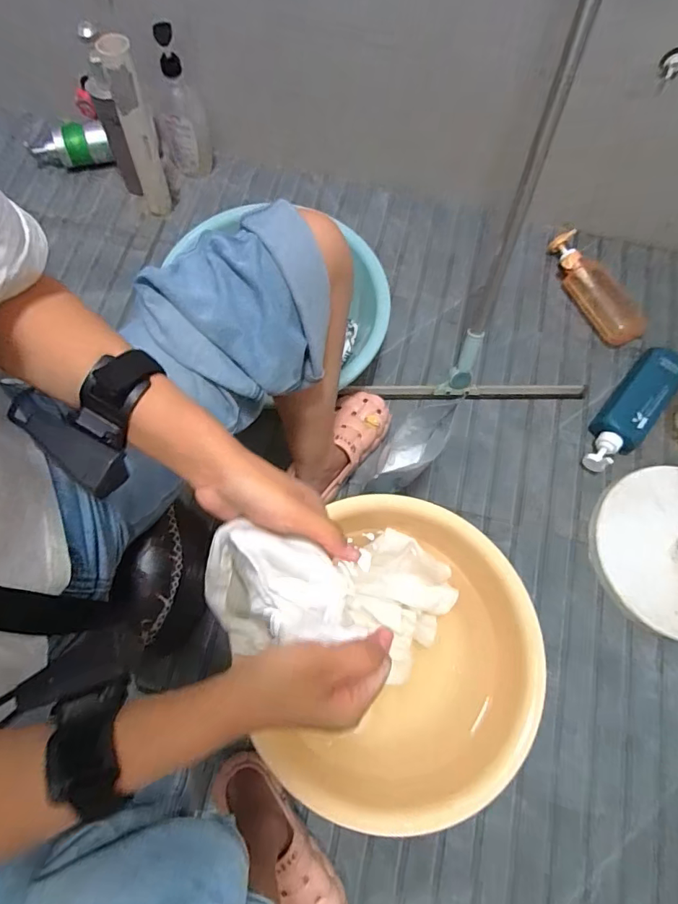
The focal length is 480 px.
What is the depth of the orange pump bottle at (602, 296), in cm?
92.3
